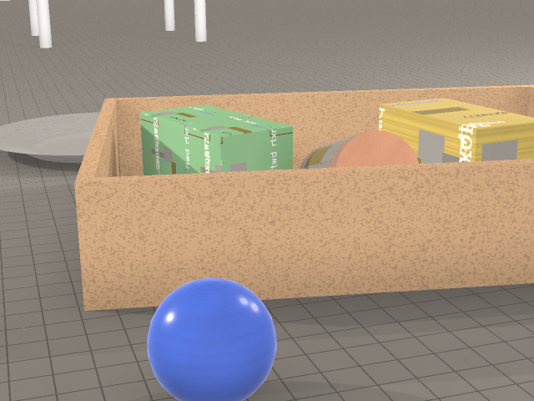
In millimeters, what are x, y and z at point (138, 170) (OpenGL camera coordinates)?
(-116, 27, -754)

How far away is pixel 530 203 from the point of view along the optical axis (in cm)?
49.5

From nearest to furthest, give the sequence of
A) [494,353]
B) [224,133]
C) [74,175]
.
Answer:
1. [494,353]
2. [224,133]
3. [74,175]

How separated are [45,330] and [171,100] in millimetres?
331

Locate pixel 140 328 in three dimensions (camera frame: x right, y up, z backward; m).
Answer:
(-0.068, -0.069, -0.453)

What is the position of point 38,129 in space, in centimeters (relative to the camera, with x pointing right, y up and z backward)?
(-25.7, 8.0, -94.5)

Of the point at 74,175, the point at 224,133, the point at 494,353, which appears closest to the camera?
the point at 494,353

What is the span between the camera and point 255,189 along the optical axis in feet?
1.544

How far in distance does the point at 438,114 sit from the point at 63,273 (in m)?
0.301

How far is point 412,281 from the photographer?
498 mm

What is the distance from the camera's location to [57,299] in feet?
1.619

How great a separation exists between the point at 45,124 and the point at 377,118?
1.325 feet

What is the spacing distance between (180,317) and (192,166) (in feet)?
0.936

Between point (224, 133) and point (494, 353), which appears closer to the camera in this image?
point (494, 353)

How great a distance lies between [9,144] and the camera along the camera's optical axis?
2.851 ft

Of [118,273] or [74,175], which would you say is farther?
[74,175]

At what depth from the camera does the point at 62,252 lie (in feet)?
1.882

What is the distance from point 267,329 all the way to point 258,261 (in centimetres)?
12.7

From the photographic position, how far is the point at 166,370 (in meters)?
0.349

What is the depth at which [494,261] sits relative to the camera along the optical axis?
50.2 cm

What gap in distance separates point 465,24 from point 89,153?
7.211ft

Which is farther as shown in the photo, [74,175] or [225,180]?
[74,175]

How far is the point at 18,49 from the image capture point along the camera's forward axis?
6.424 feet
